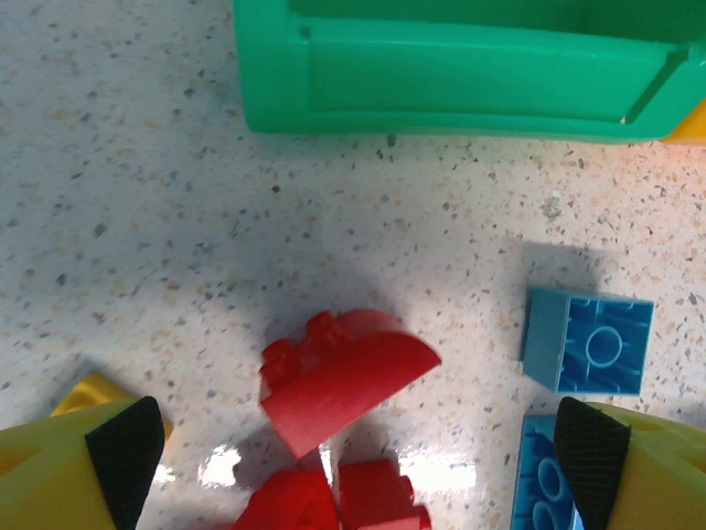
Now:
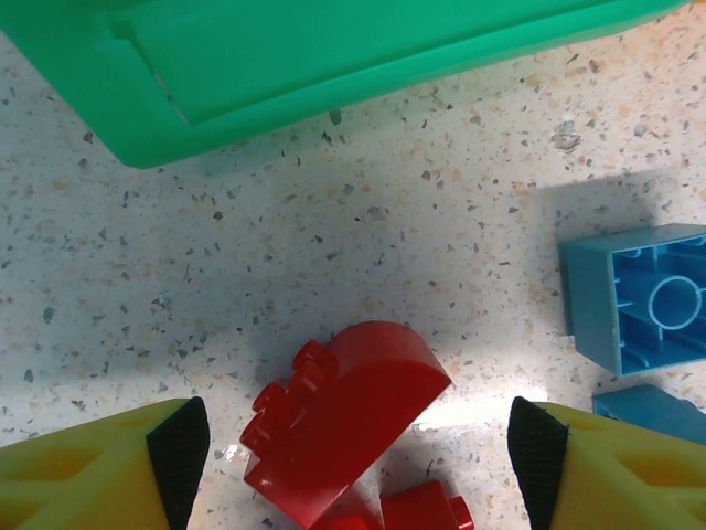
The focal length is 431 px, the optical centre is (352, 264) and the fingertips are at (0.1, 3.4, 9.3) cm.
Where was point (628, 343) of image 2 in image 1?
[565, 371]
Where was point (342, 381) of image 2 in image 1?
[358, 342]
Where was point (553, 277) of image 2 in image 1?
[518, 312]
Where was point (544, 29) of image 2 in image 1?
[567, 124]
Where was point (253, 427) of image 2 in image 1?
[272, 365]
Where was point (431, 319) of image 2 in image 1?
[420, 320]
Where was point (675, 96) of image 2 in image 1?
[629, 202]
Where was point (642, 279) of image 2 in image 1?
[584, 326]
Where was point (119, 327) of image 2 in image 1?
[160, 258]
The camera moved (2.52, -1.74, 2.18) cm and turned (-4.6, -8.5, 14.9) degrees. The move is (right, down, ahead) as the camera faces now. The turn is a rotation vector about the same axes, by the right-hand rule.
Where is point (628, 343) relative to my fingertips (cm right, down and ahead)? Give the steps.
In image 1: (565, 371)
Lens distortion: small
Corrected for the turn = (565, 371) rotated by (4.6, 8.5, -14.9) degrees = (666, 272)
Disparity in y = 272 - 343 = -71 px
Pixels from centre = 272 - 264 = 8 px
Depth = (focal length · move down - pixels from centre · move ahead) / disparity = (431 · (-1.74) - 8 · 2.18) / (-71) = (-749.94 - 17.44) / (-71) = -767.38 / (-71) = 10.8 cm
Right of the camera = (x - centre x) · depth / focal length = (628 - 352) · 10.8 / 431 = 6.9 cm
Down from the camera = (y - centre y) · depth / focal length = (343 - 264) · 10.8 / 431 = 2.0 cm
From the fingertips = (right, down, depth) - fingertips = (6.9, 2.0, 10.8) - (0.1, 3.4, 9.3) = (6.8, -1.4, 1.5) cm
Between the fingers? no
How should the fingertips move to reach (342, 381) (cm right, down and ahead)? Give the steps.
In image 1: (358, 342)
Lens distortion: small
Corrected for the turn = (358, 342) rotated by (4.6, 8.5, -14.9) degrees = (437, 296)
Disparity in x = 437 - 342 = 95 px
Pixels from centre = 437 - 352 = 85 px
Depth = (focal length · move right - pixels from centre · move ahead) / disparity = (431 · 2.52 - 85 · 2.18) / 95 = (1086.12 - 185.3) / 95 = 900.82 / 95 = 9.5 cm
Right of the camera = (x - centre x) · depth / focal length = (342 - 352) · 9.5 / 431 = -0.2 cm
Down from the camera = (y - centre y) · depth / focal length = (381 - 264) · 9.5 / 431 = 2.6 cm
From the fingertips = (right, down, depth) - fingertips = (-0.2, 2.6, 9.5) - (0.1, 3.4, 9.3) = (-0.3, -0.8, 0.2) cm
Between the fingers? maybe
